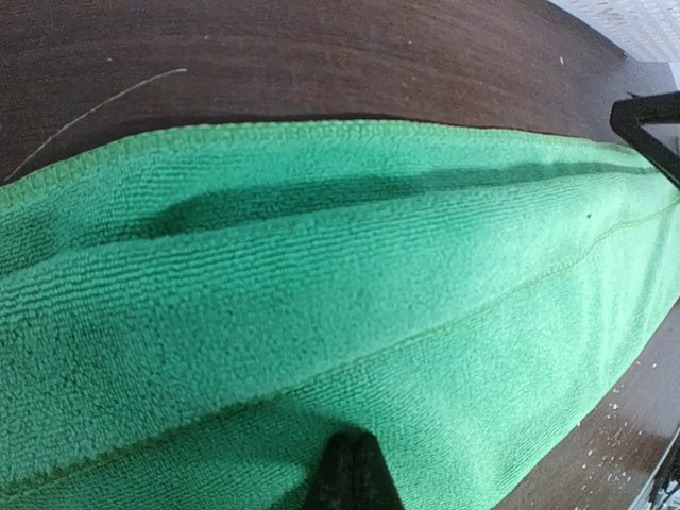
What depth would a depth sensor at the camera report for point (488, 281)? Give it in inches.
4.3
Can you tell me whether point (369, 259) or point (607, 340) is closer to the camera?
point (369, 259)
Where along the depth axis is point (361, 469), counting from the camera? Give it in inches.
2.9
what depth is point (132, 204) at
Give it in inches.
2.6
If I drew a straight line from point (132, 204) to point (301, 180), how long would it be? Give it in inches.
1.6
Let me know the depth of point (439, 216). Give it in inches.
3.9
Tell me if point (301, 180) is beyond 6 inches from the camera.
no
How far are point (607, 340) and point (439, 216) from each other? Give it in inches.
5.5
